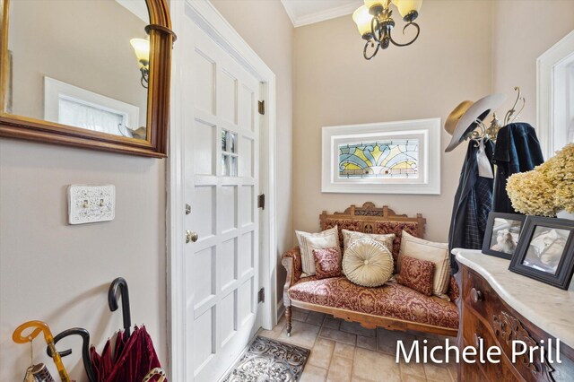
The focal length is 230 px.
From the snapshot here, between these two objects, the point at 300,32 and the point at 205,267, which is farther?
the point at 300,32

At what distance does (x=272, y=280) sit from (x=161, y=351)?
114 cm

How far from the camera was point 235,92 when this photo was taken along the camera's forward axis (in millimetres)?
1669

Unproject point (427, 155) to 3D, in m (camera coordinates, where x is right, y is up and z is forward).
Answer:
(1.39, 0.35, 2.24)

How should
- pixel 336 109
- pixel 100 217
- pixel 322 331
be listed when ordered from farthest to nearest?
pixel 336 109
pixel 322 331
pixel 100 217

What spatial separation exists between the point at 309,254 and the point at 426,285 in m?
0.97

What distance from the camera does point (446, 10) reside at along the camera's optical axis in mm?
2209

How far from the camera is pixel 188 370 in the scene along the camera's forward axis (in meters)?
1.19

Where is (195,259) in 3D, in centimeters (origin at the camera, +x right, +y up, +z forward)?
(-52, -39, 130)

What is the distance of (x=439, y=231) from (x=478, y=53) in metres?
1.72

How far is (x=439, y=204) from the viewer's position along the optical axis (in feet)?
7.27

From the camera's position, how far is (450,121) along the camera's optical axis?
1.50 m

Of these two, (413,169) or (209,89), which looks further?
(413,169)

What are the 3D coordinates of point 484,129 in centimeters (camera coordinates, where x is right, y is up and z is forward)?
(119, 37, 137)

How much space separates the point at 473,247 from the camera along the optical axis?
137 cm

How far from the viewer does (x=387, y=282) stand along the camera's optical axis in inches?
77.7

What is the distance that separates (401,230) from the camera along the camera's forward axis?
2.23 meters

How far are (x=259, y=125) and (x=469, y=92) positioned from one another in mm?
2014

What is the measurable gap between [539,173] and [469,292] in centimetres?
52

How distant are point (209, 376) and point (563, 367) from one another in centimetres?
160

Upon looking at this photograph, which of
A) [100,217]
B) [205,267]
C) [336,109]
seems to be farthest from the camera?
[336,109]

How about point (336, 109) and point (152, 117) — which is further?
point (336, 109)

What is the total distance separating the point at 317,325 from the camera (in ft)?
6.93
